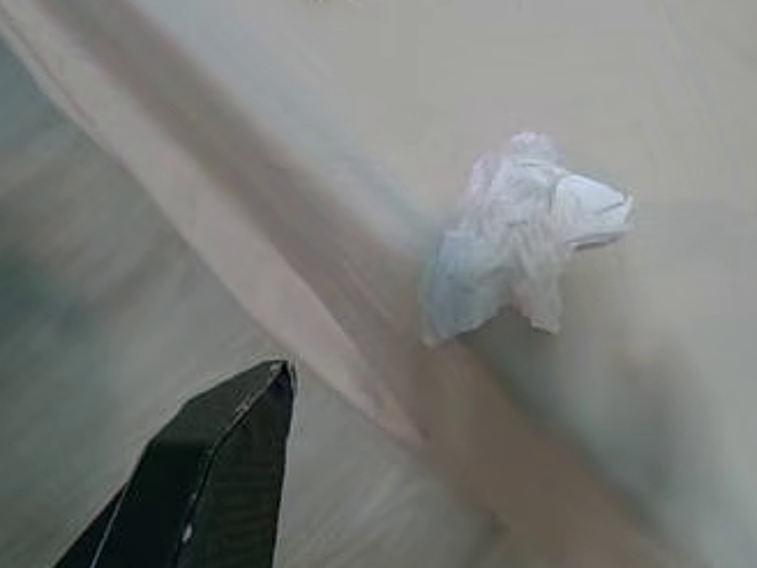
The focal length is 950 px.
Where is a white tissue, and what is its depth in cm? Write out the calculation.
Pixel: (529, 211)
Edge pixels: (453, 335), (569, 171)
Apparent span = sqrt((569 - 453)**2 + (335 - 171)**2) = 201 px
Real span ~ 6.4 cm
Distance = focal length * real span / apparent span = 950 * 6.4 / 201 = 30.2 cm
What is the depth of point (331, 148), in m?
0.35
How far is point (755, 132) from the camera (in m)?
0.33
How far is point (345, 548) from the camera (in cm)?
71.3
